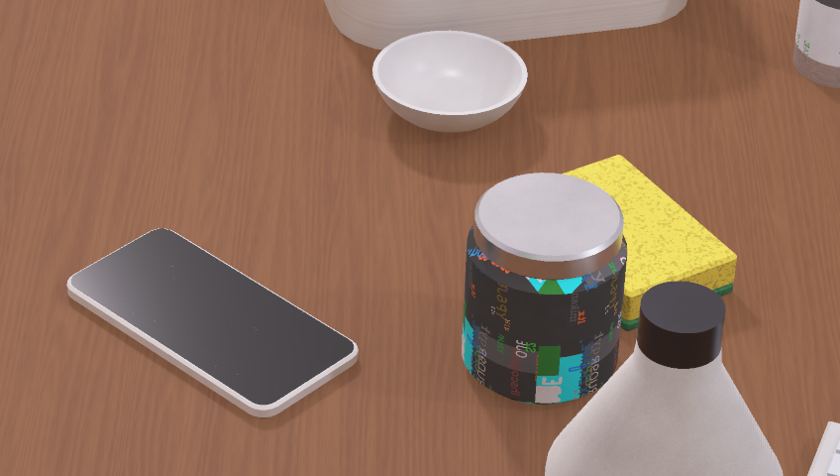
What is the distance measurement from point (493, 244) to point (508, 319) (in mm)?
41

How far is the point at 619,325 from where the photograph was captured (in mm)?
1397

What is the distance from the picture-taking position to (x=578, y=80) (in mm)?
1643

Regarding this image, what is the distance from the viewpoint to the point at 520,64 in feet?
5.263

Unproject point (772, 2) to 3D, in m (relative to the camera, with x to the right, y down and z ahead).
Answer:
(0.222, -0.148, 1.722)

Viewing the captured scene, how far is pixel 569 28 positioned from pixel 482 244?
1.161 ft

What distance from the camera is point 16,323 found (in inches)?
56.65

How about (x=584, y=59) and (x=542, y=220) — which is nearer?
(x=542, y=220)

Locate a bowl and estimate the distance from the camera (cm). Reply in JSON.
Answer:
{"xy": [450, 79], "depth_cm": 163.0}

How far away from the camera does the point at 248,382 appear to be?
54.83 inches

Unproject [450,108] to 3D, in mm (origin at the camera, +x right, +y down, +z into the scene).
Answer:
(18, -76, 1608)

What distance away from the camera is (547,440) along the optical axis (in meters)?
1.375

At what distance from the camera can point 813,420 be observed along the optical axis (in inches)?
54.86

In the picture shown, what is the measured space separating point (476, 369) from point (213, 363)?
136 millimetres

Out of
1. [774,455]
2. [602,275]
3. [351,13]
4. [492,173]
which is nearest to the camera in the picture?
[774,455]

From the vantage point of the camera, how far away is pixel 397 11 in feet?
5.401

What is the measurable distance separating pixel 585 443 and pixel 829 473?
38.1 cm

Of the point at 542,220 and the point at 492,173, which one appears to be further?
the point at 492,173
